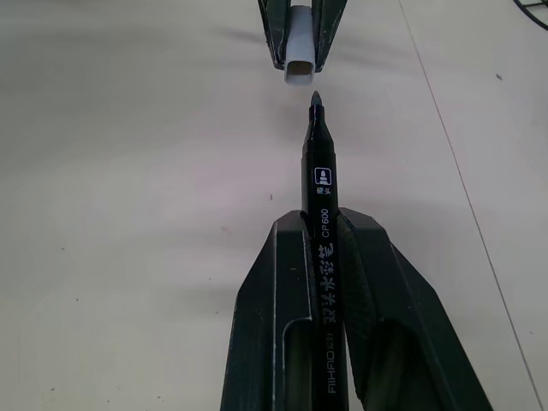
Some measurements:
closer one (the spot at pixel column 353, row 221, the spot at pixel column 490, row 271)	The spot at pixel column 353, row 221
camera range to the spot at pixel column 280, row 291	6.3 centimetres
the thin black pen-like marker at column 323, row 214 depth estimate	9.1 centimetres
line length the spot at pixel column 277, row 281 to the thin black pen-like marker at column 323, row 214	3.1 centimetres
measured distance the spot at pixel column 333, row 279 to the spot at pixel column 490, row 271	21.3 centimetres
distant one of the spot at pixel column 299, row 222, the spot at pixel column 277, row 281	The spot at pixel column 299, row 222
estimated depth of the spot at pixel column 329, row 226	9.0 centimetres
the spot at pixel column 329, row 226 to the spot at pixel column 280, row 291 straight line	3.2 centimetres
